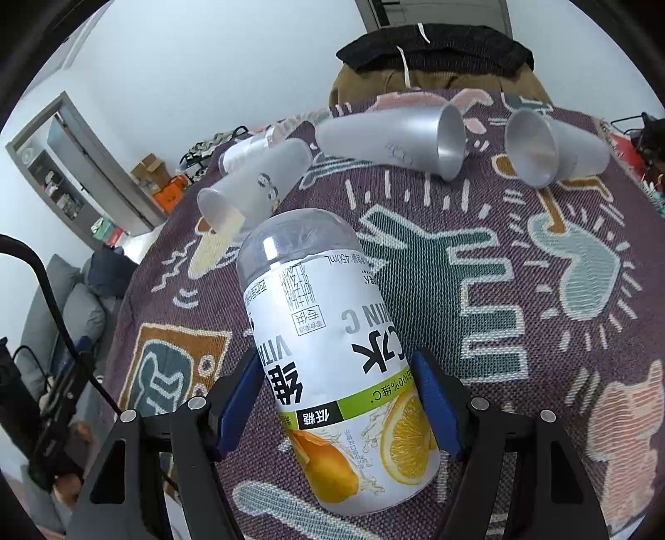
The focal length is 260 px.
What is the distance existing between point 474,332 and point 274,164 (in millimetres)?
265

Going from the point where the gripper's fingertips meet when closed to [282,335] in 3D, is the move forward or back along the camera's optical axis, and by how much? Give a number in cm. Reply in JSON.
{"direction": "back", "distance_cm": 3.9}

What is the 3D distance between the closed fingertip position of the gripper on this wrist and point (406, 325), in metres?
0.071

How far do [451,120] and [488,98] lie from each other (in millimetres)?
209

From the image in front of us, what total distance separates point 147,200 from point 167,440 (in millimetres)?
2934

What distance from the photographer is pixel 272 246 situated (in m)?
0.102

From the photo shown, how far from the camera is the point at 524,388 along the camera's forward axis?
12.6 cm

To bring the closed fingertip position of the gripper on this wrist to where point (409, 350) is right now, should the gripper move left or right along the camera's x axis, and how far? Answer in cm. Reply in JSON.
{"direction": "right", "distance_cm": 5.0}

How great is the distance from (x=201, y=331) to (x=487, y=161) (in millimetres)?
379

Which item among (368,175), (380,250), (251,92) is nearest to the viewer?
(380,250)

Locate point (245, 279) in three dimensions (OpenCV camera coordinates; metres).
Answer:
(-0.039, -0.003, 0.106)

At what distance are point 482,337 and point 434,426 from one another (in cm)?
10.6

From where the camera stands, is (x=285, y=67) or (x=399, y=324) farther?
(x=285, y=67)

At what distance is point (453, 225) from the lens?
0.212 meters

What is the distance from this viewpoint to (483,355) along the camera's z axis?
0.489 feet

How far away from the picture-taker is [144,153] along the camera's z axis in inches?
67.91

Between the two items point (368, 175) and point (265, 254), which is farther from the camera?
point (368, 175)

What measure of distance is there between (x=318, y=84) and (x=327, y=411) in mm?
1791

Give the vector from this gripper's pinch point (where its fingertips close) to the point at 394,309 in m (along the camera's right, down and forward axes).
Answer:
(0.043, -0.019, 0.060)

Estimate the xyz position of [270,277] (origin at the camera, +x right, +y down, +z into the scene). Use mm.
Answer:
(-26, -3, 97)

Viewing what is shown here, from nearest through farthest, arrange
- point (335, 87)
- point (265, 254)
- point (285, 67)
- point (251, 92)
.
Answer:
point (265, 254)
point (335, 87)
point (285, 67)
point (251, 92)

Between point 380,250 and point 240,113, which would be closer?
point 380,250

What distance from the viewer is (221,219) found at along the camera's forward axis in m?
0.279

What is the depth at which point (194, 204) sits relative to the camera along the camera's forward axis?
0.385 meters

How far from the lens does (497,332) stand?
0.153 metres

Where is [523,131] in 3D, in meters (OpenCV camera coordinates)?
(0.201, -0.166, 0.183)

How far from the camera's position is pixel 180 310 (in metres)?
0.272
